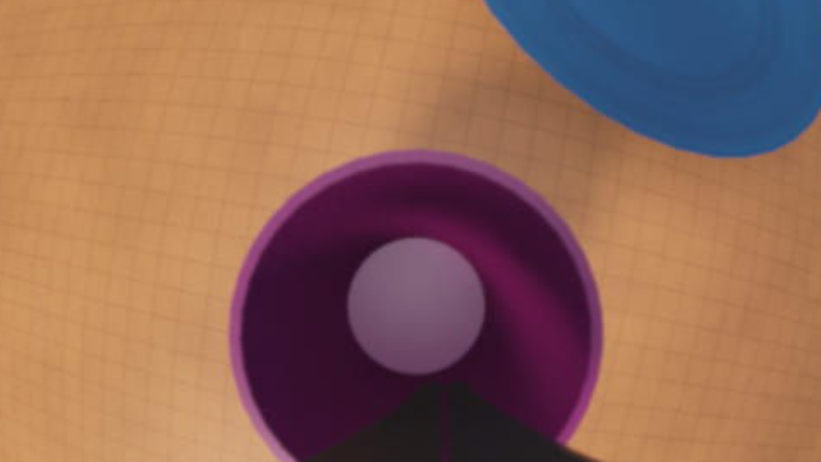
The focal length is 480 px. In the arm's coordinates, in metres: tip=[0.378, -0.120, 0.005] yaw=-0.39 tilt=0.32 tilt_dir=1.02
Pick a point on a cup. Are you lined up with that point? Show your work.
Cup: pixel (411, 303)
Spot straight below the gripper: (430, 331)
Gap right in the image ~ -0.008 m
Gap up in the image ~ 0.012 m
Image right, in the arm's axes = (cos(yaw), sin(yaw)) = (cos(-0.39), sin(-0.39)) = (0.925, -0.380)
Image up, in the arm's axes = (-sin(yaw), cos(yaw)) = (0.380, 0.925)
Move = gap right * image right + gap up * image up = -0.008 * (0.925, -0.380) + 0.012 * (0.380, 0.925) = (-0.003, 0.014) m
Target = tip + move = (0.378, -0.120) + (-0.003, 0.014) = (0.375, -0.106) m
Length of the move = sqrt((-0.003)**2 + 0.014**2) = 0.014 m
Lined up (within 0.02 m)? 0.014 < 0.02, so yes
